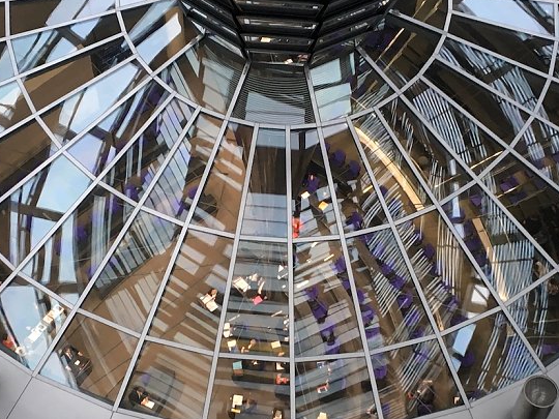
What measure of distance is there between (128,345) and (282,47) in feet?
30.9

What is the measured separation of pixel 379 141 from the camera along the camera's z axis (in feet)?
82.5

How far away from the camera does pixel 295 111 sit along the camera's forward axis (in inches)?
1000

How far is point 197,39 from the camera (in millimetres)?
25496

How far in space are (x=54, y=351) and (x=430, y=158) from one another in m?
11.8

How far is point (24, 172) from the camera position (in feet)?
80.5

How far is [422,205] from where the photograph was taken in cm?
2504

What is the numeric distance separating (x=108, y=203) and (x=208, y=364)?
17.4 feet

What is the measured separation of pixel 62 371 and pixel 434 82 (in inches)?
519

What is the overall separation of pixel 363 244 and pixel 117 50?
8.96 metres

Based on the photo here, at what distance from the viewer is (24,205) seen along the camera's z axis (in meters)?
24.4

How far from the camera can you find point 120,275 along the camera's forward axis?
24.4 meters

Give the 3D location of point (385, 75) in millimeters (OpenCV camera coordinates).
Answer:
(3065, -3887, 25314)

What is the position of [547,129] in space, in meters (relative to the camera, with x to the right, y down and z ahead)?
(7.75, -2.31, 25.37)

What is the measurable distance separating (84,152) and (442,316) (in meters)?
11.1

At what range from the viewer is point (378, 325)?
968 inches

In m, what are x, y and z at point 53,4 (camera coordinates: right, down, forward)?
(-6.52, -5.91, 25.30)

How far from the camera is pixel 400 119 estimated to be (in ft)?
82.5
